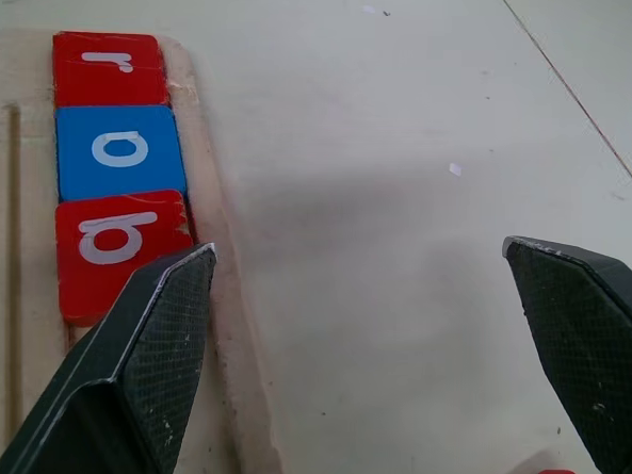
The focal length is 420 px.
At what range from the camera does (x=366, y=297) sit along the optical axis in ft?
0.398

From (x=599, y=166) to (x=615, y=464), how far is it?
0.498ft

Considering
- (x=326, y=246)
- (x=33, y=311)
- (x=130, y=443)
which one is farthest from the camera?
(x=326, y=246)

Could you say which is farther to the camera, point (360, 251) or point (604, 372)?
point (360, 251)

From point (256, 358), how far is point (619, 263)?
7.8 centimetres

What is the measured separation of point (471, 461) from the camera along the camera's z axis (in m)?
0.106

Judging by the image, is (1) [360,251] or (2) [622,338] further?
(1) [360,251]

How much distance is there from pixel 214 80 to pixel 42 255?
0.265 feet

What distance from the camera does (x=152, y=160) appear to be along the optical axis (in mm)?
118

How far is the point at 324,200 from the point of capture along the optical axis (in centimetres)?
13.4

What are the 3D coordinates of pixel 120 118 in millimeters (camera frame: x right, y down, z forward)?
(-58, -35, 122)

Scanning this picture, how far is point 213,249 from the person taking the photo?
0.107 m

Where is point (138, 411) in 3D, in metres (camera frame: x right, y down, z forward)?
(-0.026, 0.025, 0.060)

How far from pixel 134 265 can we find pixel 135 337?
44mm

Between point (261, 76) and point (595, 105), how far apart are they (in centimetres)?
16.3

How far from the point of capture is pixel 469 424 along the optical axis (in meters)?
0.110

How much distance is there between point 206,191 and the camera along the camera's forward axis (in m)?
0.122

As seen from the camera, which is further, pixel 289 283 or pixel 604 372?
pixel 289 283

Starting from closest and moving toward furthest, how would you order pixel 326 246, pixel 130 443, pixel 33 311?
pixel 130 443 → pixel 33 311 → pixel 326 246

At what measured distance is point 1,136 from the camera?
0.112m

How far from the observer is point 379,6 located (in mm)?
194

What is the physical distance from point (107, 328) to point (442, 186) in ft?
0.396

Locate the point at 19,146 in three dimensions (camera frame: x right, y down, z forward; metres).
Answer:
(-0.082, -0.025, 0.112)
